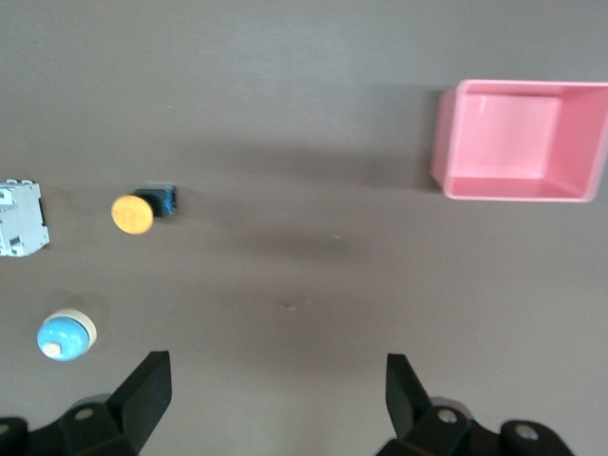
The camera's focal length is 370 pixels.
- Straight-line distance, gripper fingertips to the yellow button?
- about 25.8 centimetres
